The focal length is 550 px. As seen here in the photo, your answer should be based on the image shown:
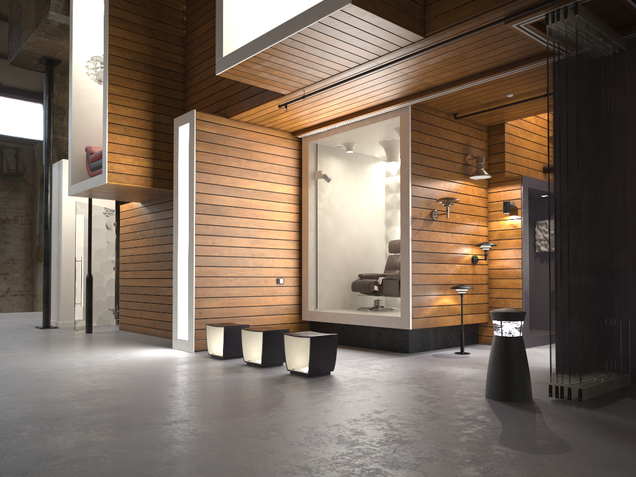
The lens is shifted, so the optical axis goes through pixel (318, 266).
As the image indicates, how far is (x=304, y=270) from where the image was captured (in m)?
8.04

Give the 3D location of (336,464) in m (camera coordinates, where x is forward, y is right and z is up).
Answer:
(2.75, 0.09, -0.99)

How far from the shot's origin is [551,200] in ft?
14.0

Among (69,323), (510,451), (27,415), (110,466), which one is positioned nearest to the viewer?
(110,466)

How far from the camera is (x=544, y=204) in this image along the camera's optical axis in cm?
845

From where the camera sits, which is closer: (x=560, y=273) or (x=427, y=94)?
(x=560, y=273)

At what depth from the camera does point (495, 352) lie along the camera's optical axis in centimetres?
425

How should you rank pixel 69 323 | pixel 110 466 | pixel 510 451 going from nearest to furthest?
pixel 110 466, pixel 510 451, pixel 69 323

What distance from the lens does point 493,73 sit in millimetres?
5593

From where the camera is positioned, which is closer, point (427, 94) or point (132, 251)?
point (427, 94)

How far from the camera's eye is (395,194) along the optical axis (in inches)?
352

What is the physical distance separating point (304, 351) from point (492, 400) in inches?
79.2

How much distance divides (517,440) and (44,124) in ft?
36.0

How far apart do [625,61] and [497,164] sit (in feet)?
9.59

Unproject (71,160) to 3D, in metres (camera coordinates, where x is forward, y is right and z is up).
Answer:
(8.53, -3.83, 1.64)

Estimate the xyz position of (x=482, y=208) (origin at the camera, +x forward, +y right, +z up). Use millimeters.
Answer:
(7648, 2292, 793)

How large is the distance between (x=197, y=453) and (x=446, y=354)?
4.39 m

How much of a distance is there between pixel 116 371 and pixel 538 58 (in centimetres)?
512

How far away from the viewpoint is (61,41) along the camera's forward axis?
9.63 meters

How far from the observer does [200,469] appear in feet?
8.75

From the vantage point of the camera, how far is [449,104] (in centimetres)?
674

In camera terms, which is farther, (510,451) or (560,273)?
(560,273)

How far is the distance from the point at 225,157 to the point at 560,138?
4391 mm
